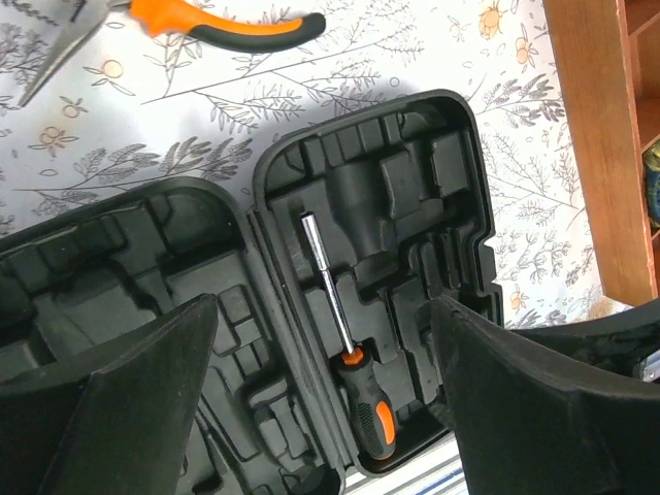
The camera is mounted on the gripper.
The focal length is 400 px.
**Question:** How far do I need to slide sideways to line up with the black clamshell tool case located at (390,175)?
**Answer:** 38 mm to the right

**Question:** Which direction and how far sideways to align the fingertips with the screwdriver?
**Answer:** 29 mm to the right

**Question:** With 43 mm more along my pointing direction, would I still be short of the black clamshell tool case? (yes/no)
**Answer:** yes

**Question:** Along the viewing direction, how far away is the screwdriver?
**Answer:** ~268 mm

